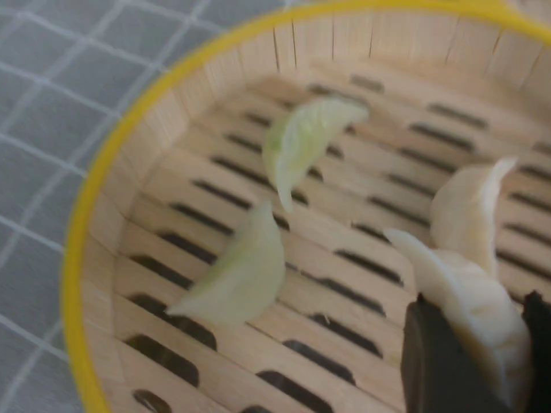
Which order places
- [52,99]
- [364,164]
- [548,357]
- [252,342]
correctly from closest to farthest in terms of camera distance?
[548,357] < [252,342] < [364,164] < [52,99]

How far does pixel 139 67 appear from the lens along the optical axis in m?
0.290

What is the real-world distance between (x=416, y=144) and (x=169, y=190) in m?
0.110

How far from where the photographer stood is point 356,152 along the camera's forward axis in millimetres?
227

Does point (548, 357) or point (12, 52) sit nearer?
point (548, 357)

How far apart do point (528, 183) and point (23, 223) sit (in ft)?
0.765

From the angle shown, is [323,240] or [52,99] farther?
[52,99]

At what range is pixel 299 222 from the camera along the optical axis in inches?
8.42

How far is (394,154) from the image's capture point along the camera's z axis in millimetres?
225

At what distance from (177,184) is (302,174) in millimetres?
56

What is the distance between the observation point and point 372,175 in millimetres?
221

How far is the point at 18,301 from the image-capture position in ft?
0.787

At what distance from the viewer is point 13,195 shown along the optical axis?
0.264 m

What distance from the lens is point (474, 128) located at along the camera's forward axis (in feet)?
0.756

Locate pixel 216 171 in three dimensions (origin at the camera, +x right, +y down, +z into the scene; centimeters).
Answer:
(-2.7, -1.6, 23.3)

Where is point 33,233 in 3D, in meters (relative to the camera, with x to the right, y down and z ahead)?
(-0.119, 0.013, 0.254)

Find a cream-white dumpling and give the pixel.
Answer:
[470, 304]

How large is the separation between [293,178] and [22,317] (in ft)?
0.456
